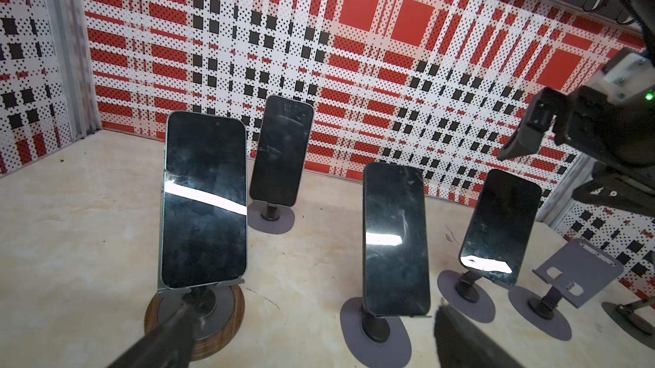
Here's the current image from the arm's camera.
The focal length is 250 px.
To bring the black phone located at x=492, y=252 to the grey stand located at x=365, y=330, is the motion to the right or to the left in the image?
Left.
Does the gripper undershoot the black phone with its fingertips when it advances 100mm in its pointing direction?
Yes.
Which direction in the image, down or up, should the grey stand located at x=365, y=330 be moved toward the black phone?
Up.
